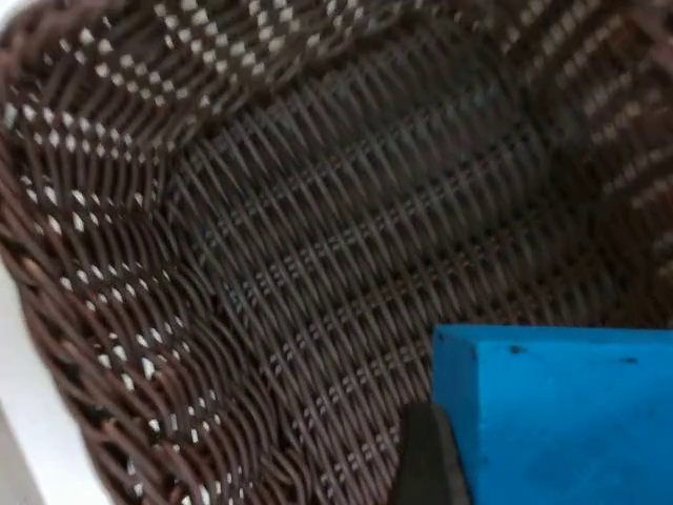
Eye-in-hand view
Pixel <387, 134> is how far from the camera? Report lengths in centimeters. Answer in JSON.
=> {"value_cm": 21.7}
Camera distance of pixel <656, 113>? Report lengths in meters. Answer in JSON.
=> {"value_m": 0.178}
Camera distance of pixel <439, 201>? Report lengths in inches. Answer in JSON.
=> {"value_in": 8.5}
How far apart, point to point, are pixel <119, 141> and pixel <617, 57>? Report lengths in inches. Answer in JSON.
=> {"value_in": 5.9}
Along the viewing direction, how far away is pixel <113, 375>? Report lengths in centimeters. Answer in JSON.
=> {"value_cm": 17.2}
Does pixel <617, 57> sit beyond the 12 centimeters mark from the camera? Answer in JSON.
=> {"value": true}
